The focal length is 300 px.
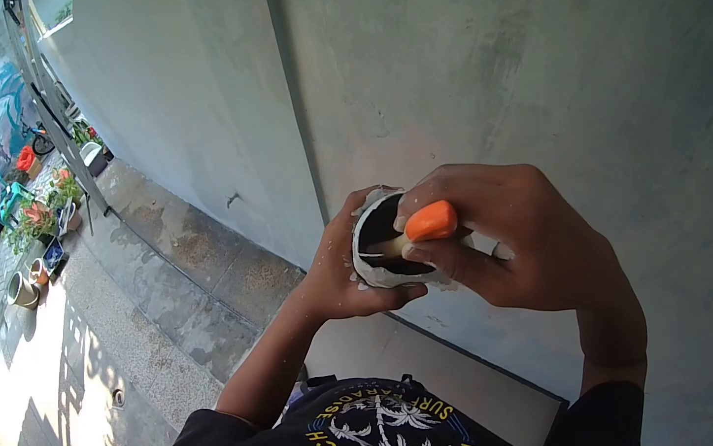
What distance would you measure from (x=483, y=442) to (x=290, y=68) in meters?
0.64

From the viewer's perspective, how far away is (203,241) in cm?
179.4

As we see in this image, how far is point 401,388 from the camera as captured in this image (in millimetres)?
386

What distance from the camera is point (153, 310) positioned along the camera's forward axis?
1.50 m

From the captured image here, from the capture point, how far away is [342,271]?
0.919 ft

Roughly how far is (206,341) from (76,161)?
5.925ft

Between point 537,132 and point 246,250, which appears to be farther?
point 246,250

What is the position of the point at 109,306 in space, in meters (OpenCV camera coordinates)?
(-1.694, 0.545, 1.507)

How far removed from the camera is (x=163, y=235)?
5.916 feet

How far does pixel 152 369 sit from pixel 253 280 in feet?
2.77

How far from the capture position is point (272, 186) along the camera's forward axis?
972 millimetres

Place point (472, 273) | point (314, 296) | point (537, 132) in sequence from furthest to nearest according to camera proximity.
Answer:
point (537, 132), point (314, 296), point (472, 273)

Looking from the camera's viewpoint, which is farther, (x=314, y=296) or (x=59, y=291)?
(x=59, y=291)

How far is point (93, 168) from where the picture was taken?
2.21m

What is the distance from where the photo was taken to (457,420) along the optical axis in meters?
0.27

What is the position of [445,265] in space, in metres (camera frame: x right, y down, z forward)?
(0.050, 0.023, 0.164)

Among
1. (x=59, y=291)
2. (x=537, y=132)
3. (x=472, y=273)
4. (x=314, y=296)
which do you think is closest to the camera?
(x=472, y=273)

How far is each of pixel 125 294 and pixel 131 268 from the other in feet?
0.64

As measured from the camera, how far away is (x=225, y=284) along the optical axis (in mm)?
1611

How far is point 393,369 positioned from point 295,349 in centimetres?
106.2

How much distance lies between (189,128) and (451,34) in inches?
42.48

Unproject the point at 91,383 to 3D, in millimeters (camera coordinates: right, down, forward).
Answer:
(-1735, 1027, 1188)

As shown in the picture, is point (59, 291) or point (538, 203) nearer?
point (538, 203)
